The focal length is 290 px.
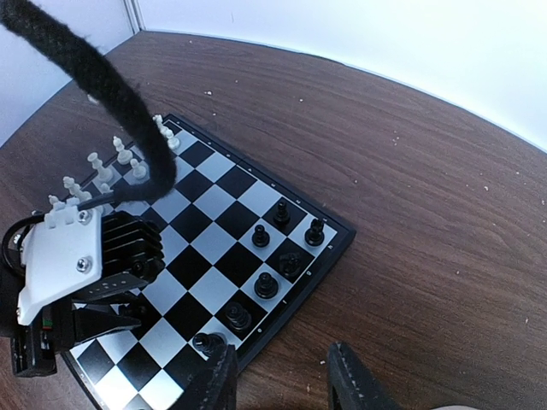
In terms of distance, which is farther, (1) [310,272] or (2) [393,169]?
(2) [393,169]

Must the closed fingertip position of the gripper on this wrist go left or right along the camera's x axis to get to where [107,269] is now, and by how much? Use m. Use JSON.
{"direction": "left", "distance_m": 0.077}

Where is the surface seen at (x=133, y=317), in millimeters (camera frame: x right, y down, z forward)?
(-122, 97, 213)

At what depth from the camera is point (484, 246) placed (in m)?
0.265

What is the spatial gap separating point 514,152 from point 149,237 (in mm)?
495

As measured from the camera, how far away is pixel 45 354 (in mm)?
105

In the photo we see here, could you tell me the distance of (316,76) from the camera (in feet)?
1.412

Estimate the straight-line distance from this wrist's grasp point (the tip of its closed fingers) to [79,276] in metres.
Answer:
0.092

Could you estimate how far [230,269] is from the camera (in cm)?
24.3

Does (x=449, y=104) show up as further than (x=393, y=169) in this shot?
Yes

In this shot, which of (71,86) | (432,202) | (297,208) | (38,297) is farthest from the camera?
(71,86)

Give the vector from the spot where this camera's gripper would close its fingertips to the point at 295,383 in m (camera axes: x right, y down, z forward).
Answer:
(0.013, 0.092, 0.112)

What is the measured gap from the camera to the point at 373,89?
1.360 ft

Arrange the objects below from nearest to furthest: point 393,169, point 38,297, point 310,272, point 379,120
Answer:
point 38,297
point 310,272
point 393,169
point 379,120

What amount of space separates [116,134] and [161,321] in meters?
0.283

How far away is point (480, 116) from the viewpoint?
0.404 m

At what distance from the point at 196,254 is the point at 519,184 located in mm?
426

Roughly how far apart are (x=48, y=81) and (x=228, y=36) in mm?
415

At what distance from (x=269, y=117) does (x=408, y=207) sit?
0.209 metres

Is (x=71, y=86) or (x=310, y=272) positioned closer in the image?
(x=310, y=272)

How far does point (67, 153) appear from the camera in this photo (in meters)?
0.352

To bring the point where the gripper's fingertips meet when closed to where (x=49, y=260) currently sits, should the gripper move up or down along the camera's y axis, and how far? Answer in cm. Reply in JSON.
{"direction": "up", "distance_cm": 2.7}

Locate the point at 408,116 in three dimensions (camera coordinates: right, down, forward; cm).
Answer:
(18.8, -12.5, 37.8)

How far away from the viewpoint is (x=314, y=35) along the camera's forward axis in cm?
46.3

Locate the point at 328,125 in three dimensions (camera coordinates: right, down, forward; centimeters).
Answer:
(6.6, -10.0, 36.3)

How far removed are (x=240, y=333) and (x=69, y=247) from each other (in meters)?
0.148

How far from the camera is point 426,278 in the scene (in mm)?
250
